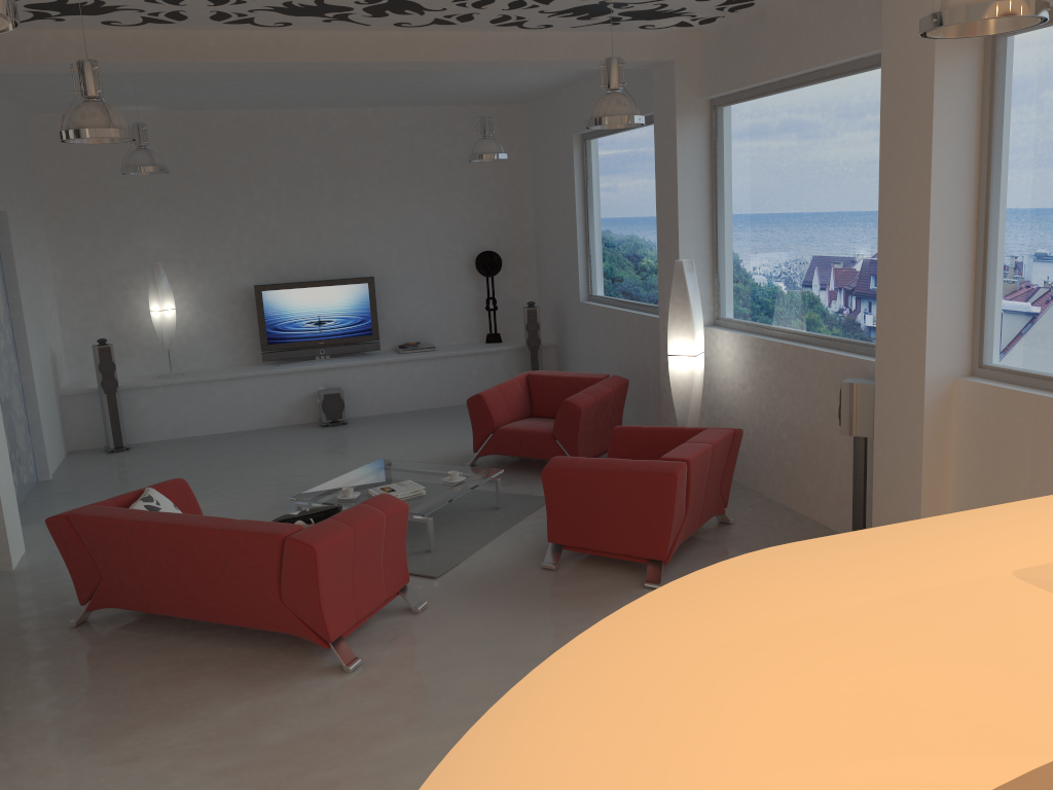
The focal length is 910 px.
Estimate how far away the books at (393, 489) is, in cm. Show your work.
Opposite edges: (371, 496), (423, 486)
Physical size ≈ 38.2 cm
Size in the image = √((423 − 371)² + (496 − 486)²) = 53 px
Depth = focal length × physical size ÷ size in the image = 910 × 38.2 ÷ 53 = 655.9 cm
